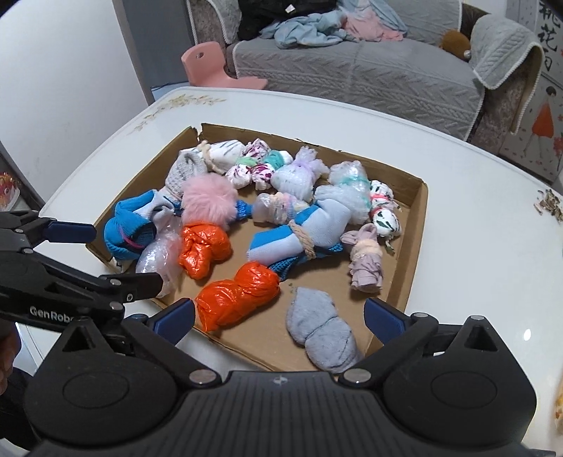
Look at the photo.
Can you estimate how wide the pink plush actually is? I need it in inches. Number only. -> 2.1
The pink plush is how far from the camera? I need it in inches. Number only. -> 9.7
